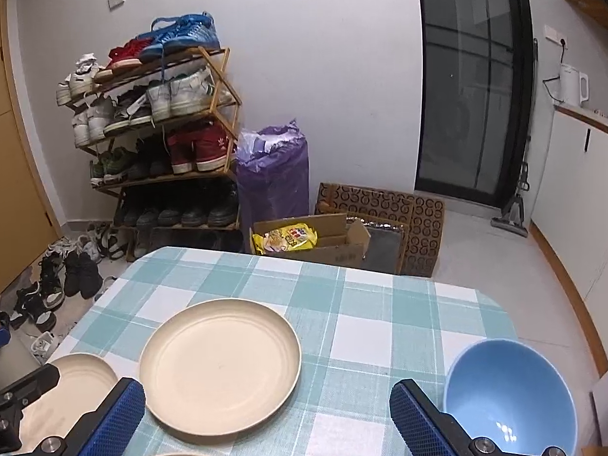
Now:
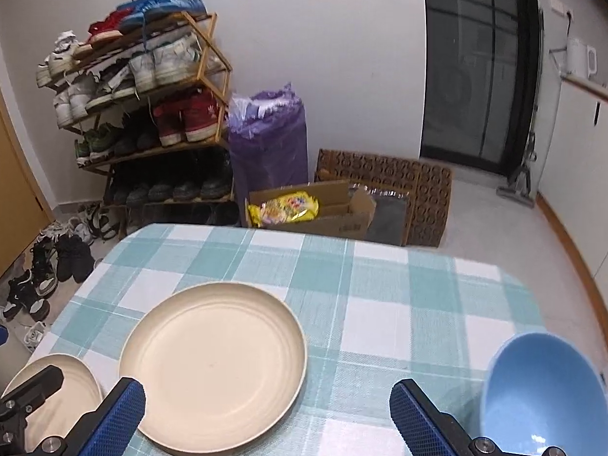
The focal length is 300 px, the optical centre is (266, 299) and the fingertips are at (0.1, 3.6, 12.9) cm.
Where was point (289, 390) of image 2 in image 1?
[285, 388]
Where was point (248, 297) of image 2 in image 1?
[253, 312]
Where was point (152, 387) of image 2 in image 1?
[168, 383]
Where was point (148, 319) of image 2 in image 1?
[164, 328]
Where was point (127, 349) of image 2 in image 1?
[146, 352]
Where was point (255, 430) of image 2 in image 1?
[255, 419]
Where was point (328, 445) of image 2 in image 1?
[318, 434]
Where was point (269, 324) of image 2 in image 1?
[270, 335]
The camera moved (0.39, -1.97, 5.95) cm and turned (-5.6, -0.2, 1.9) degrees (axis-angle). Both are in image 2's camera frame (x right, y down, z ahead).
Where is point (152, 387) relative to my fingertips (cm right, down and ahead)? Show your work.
In image 1: (168, 383)
Lens distortion: large, but it has little effect on this depth
Without the rotation = (168, 383) rotated by (5.6, 0.2, -1.9) degrees = (174, 355)
Parallax in y = 355 − 387 = -32 px
Pixels from centre = 355 − 299 = 56 px
Depth = (focal length × move down − pixels from centre × move ahead) ÷ parallax = (300 × (-1.97) − 56 × 5.95) ÷ (-32) = (-591 − 333.2) ÷ (-32) = -924.2 ÷ (-32) = 28.9 cm
Right of the camera ≈ -12.0 cm
Down from the camera ≈ 9.2 cm
From the fingertips = (right, down, depth) − fingertips = (-12.0, 9.2, 28.9) − (0.1, 3.6, 12.9) = (-12.1, 5.6, 16.0) cm
Between the fingers? no
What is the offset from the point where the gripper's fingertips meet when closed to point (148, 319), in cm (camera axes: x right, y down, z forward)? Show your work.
In image 1: (164, 328)
Lens distortion: too large to triangulate
Depth ≈ 33.1 cm
Right of the camera ≈ -13.8 cm
Down from the camera ≈ 2.4 cm
From the fingertips = (right, down, depth) − fingertips = (-13.8, 2.4, 33.1) − (0.1, 3.6, 12.9) = (-13.9, -1.2, 20.2) cm
Between the fingers? no
